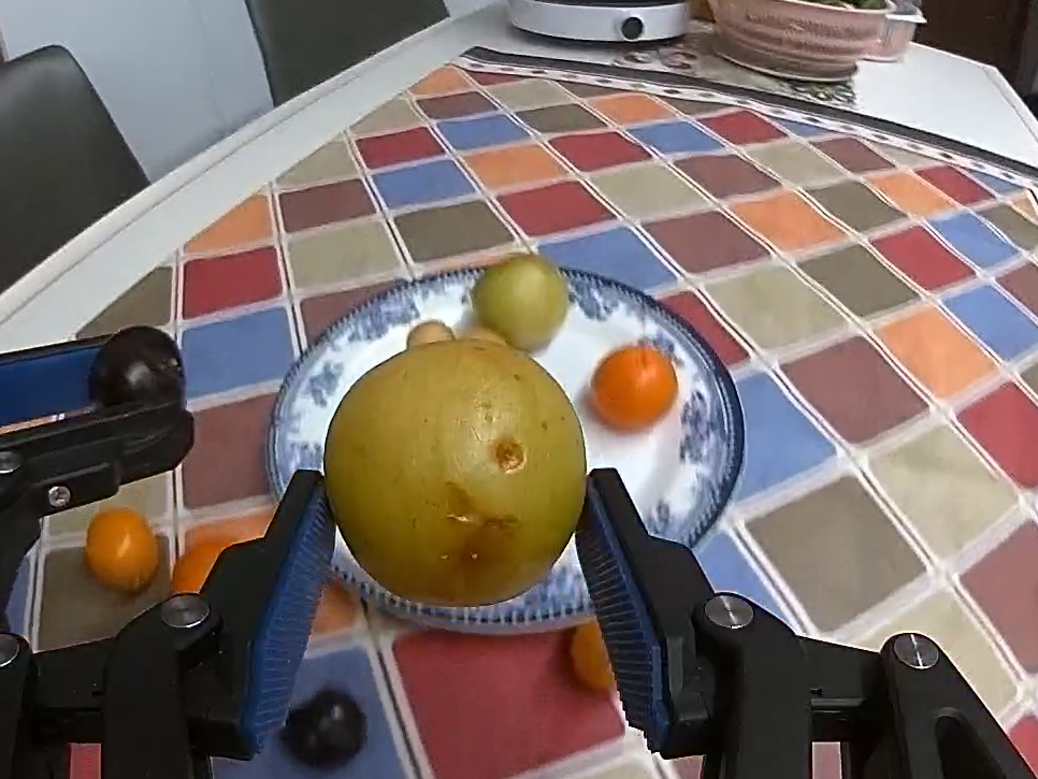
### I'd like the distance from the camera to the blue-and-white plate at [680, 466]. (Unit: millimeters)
That's 272 mm.

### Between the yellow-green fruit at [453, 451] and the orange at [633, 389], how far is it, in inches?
Straight line: 7.9 in.

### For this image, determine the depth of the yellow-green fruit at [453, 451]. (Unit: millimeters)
It's roughly 101 mm from the lens.

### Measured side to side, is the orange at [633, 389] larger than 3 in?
No.

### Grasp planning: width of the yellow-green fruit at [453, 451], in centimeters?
Best guess: 4.4 cm.

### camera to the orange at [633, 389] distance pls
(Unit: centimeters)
28.4 cm from the camera.

